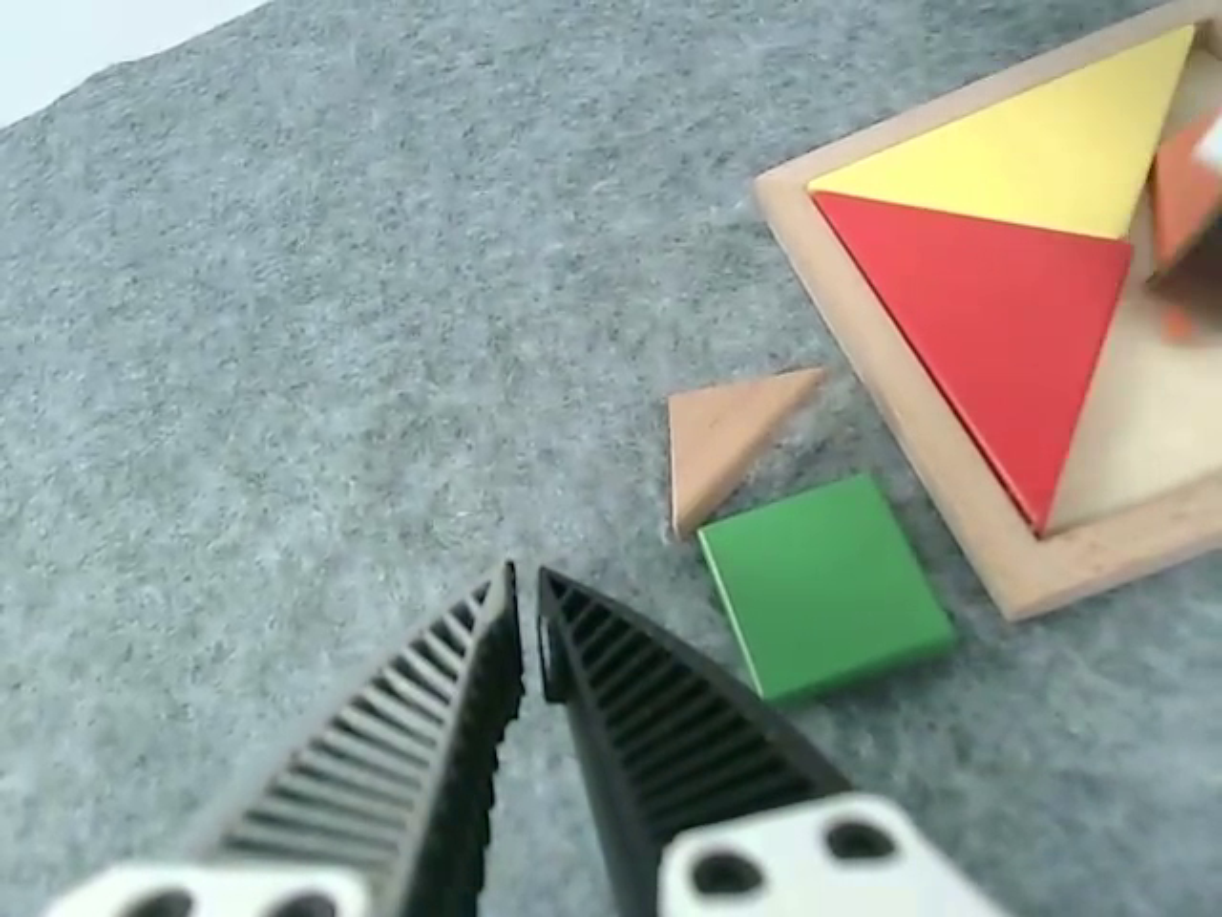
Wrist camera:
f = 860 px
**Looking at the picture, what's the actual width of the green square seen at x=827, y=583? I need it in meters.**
I'd say 0.035 meters.

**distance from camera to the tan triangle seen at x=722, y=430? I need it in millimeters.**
182 millimeters or so.

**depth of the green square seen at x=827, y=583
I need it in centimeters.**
Somewhere near 15.8 centimeters.

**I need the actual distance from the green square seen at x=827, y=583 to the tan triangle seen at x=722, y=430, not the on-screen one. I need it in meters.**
roughly 0.041 meters

